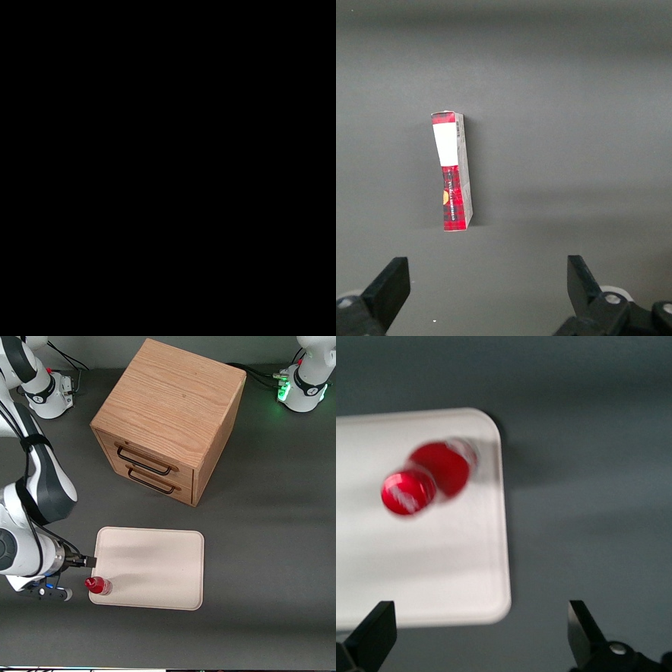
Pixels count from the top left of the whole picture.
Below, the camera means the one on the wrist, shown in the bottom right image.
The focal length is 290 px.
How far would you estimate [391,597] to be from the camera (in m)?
0.379

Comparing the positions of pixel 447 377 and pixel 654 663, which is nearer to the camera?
pixel 654 663

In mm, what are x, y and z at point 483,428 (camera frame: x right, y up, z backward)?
(-23, 84, -326)

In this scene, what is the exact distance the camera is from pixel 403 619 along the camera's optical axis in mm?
388

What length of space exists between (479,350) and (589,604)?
1.107ft

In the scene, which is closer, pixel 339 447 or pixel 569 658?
pixel 339 447

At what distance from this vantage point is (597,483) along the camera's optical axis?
34.7 cm

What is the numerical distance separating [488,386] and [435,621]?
30.5 cm

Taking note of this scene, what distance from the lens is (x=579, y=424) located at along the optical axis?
0.330 metres

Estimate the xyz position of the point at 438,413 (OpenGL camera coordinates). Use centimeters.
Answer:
(-7.3, 10.0, -32.2)

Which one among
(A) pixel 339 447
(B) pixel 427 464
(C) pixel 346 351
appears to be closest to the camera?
(B) pixel 427 464

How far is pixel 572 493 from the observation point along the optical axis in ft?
1.148

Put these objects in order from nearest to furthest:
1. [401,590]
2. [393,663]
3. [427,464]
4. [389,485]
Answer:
[389,485] → [427,464] → [401,590] → [393,663]

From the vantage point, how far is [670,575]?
1.247 ft

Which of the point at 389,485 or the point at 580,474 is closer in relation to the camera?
the point at 389,485

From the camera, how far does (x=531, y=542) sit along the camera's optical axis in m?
0.365

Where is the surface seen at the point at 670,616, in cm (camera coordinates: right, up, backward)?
(22.5, -15.2, -39.6)

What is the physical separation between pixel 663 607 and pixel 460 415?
359 millimetres

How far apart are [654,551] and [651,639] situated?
133 mm

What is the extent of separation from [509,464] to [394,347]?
174 mm

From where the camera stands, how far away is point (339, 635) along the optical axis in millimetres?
398

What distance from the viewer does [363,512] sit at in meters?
0.350

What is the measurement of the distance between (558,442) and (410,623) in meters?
0.304
